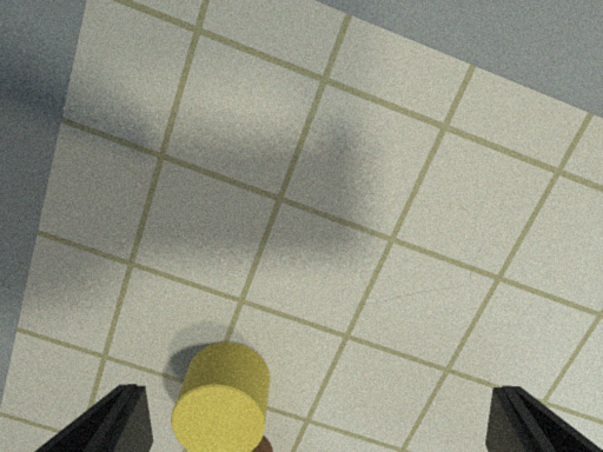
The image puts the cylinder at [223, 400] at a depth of 19.0 centimetres.
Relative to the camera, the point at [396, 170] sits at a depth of 19.0 centimetres.
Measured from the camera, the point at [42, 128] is 18.9 centimetres away.
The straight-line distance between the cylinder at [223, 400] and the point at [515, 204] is 13.4 centimetres.
